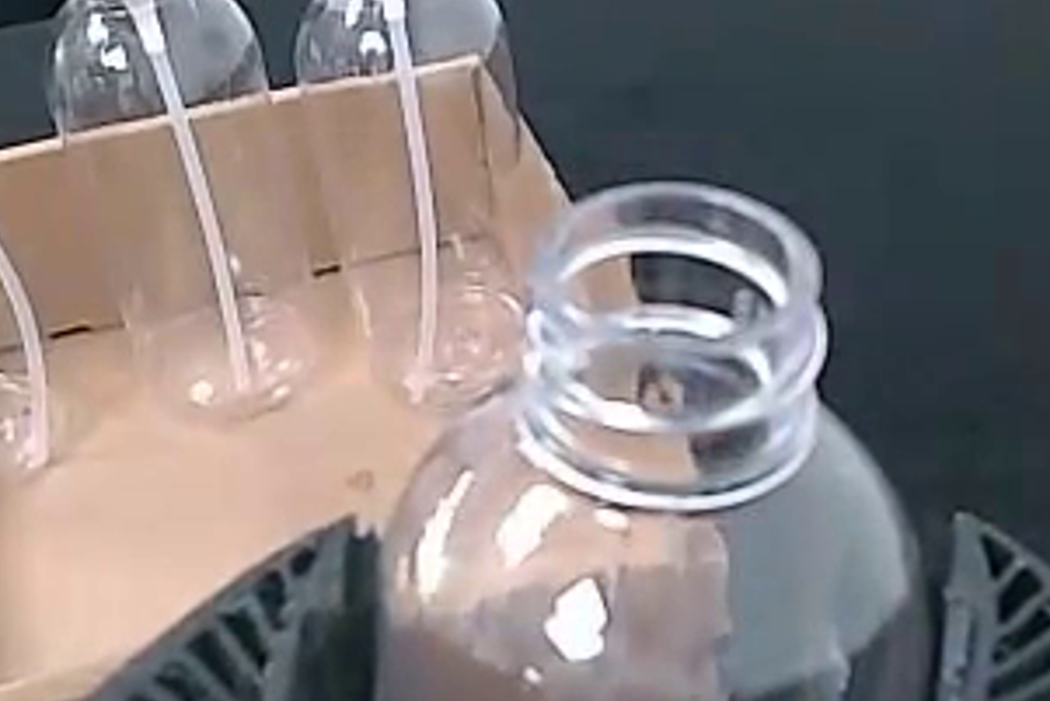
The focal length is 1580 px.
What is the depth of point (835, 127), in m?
0.385
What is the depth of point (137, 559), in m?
0.303
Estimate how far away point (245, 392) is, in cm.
32.5
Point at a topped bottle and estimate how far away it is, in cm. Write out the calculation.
Location: (190, 193)
Opposite edges: (49, 95), (260, 46)
Size in the image = sqrt((260 - 49)^2 + (95 - 46)^2) = 217 px
Physical size: about 4.0 cm
Distance = focal length * physical size / size in the image = 1580 * 4.0 / 217 = 29.1 cm
